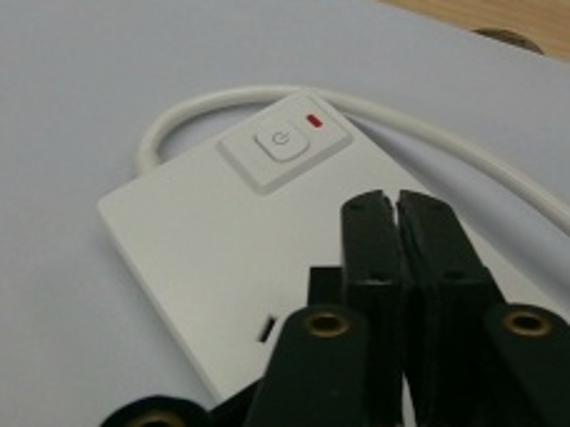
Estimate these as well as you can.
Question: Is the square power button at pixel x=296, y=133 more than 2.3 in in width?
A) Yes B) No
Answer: B

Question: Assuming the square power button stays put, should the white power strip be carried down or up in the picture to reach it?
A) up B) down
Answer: A

